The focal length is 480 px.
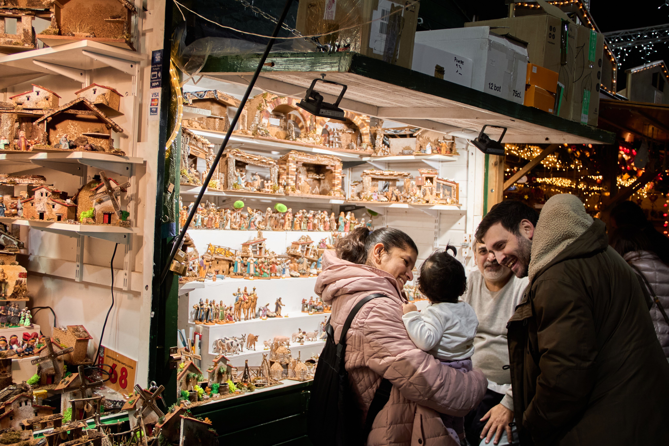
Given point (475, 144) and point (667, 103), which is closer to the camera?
point (475, 144)

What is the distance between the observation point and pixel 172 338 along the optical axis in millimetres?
2518

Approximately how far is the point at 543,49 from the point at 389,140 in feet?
6.97

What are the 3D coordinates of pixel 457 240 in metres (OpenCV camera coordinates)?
(1.30, 0.18, 5.11)

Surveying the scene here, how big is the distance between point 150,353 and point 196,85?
219cm

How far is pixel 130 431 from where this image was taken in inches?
78.2

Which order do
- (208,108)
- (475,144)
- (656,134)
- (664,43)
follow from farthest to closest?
(664,43), (656,134), (208,108), (475,144)

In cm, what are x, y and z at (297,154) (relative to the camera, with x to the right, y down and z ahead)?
(-34, -64, 455)

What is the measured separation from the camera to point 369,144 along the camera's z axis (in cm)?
512

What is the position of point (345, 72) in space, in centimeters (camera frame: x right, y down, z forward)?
(5, -64, 207)

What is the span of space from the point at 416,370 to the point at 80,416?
1.62m

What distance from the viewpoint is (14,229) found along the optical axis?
3.17 meters

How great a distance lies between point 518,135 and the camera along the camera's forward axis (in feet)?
12.2

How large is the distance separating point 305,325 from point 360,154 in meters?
1.90

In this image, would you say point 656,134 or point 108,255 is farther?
point 656,134

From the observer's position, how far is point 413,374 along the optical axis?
1762 millimetres

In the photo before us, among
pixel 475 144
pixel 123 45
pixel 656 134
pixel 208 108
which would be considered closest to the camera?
pixel 123 45

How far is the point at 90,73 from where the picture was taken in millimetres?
2771

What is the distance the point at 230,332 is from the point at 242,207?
1.20 metres

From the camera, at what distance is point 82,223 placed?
2.41m

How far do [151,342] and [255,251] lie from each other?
194 centimetres

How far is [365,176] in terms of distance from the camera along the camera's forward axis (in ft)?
17.0
